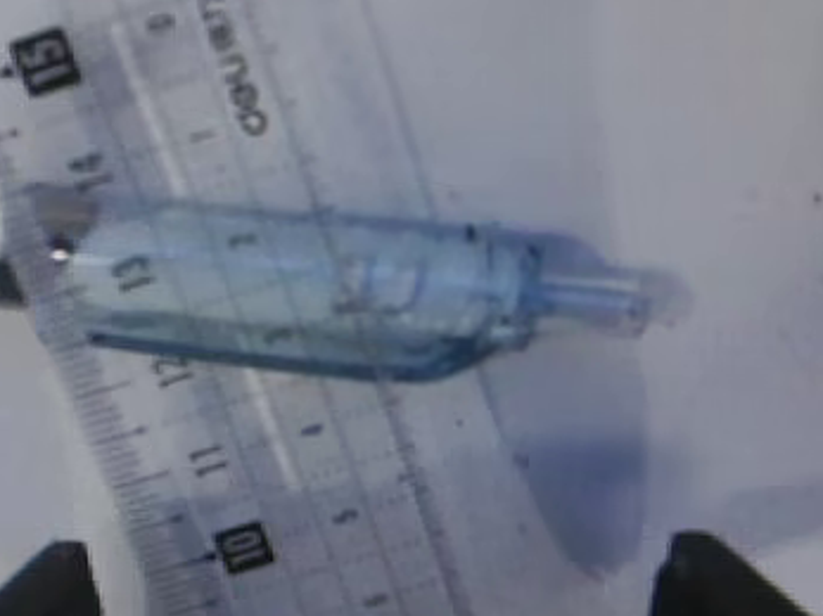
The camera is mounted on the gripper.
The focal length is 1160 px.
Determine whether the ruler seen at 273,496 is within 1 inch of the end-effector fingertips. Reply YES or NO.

YES

